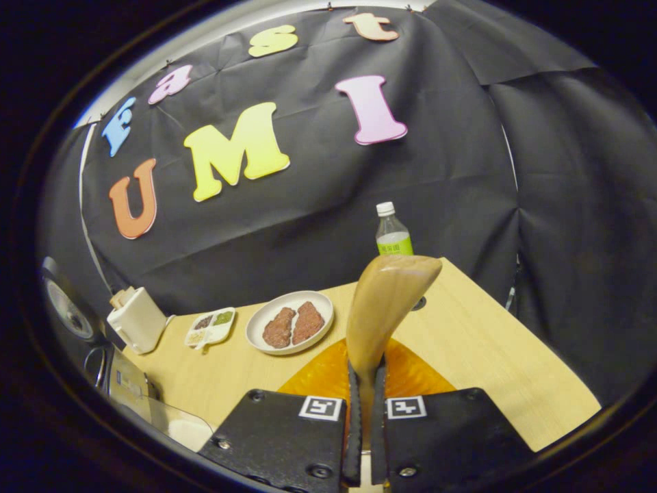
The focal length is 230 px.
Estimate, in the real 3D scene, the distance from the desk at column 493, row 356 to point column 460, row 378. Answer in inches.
Around 2.4 inches.
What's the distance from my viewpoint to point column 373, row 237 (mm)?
Roughly 647 millimeters from the viewpoint.
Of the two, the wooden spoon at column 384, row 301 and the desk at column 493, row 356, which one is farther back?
It's the desk.
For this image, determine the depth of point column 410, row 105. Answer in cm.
That's 51.6 centimeters.
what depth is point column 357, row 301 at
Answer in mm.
Around 92 millimeters.
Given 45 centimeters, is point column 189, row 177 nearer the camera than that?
No
